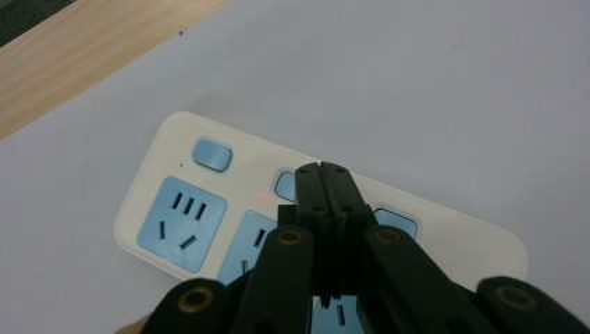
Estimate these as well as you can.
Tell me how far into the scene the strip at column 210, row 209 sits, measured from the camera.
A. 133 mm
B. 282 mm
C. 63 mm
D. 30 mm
A
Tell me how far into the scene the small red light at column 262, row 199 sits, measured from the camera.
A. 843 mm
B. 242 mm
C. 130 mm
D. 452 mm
C
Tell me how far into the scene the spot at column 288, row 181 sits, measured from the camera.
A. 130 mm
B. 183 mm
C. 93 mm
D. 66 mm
A
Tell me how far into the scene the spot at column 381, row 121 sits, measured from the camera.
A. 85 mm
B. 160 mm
B
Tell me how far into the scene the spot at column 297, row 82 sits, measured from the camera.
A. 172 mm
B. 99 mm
A
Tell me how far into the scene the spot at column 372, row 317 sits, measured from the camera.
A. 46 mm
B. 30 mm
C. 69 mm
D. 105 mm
C
